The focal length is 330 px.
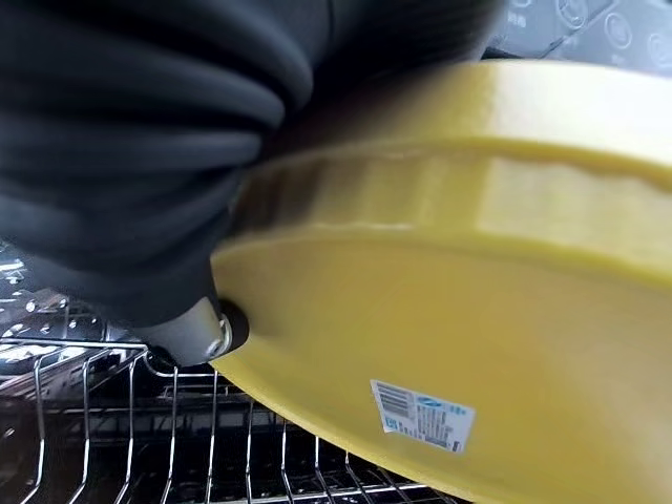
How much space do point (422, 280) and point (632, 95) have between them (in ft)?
0.16

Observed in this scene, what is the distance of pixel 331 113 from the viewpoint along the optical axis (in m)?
0.07

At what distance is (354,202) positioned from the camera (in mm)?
61

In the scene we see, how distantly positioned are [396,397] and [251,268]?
8.4 cm

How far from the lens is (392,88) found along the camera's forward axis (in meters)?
0.06

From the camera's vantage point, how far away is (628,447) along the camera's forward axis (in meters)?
0.11

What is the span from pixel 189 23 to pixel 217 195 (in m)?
0.03

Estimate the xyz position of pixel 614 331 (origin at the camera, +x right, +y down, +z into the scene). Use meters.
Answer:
(0.067, 0.014, 0.075)

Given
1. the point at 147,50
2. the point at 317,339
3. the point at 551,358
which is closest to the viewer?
the point at 147,50

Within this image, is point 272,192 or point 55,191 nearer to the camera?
point 55,191

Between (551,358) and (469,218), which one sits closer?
(469,218)

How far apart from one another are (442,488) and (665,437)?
0.359 ft

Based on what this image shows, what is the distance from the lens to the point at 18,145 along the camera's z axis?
0.04 m

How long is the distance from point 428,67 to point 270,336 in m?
0.10

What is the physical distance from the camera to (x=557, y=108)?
54 millimetres

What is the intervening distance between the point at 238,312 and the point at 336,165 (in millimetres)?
71

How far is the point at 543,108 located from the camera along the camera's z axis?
0.181 feet

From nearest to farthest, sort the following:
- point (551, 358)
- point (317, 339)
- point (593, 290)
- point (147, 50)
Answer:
1. point (147, 50)
2. point (593, 290)
3. point (551, 358)
4. point (317, 339)

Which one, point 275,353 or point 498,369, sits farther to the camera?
point 275,353

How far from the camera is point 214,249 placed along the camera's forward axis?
0.07 meters

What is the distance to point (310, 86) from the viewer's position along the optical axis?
6.0 centimetres

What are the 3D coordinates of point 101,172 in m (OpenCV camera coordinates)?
(-0.032, -0.014, 0.049)

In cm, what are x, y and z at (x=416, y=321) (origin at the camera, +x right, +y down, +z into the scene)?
(2.7, 1.5, 9.3)
